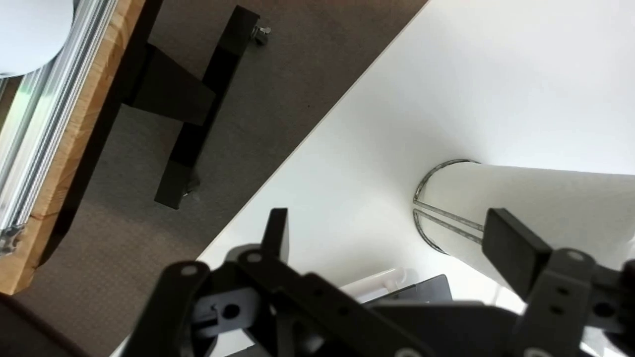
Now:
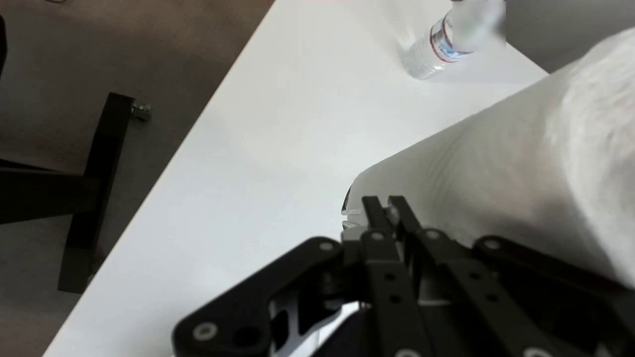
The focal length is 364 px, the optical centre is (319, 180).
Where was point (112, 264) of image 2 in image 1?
[287, 171]
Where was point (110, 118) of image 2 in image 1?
[233, 33]
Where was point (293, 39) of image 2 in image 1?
out of view
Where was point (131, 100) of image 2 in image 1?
[256, 18]
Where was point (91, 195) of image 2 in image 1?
[205, 110]
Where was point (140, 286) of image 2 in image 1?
[311, 203]
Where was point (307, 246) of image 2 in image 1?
on the gripper
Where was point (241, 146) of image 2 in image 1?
[456, 61]
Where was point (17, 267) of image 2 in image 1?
[116, 171]
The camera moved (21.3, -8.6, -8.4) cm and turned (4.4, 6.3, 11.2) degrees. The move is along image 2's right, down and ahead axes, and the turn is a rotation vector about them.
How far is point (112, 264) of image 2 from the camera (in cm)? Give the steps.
In image 1: (287, 171)
Lens distortion: small
Corrected for the turn = (287, 171) rotated by (-4.4, -6.3, -11.2) degrees = (248, 209)
Disparity in x = 248 - 112 = 136 px
Pixels from centre = 248 - 319 = -71 px
Depth = (focal length * move right - pixels from centre * move ahead) / disparity = (364 * 21.3 - (-71) * (-8.4)) / 136 = (7753.2 - 596.4) / 136 = 7156.8 / 136 = 52.6 cm
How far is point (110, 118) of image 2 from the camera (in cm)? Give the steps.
In image 1: (233, 33)
Lens distortion: small
Corrected for the turn = (233, 33) rotated by (-4.4, -6.3, -11.2) degrees = (168, 83)
Disparity in x = 168 - 110 = 58 px
Pixels from centre = 168 - 319 = -151 px
Depth = (focal length * move right - pixels from centre * move ahead) / disparity = (364 * 21.3 - (-151) * (-8.4)) / 58 = (7753.2 - 1268.4) / 58 = 6484.8 / 58 = 111.8 cm
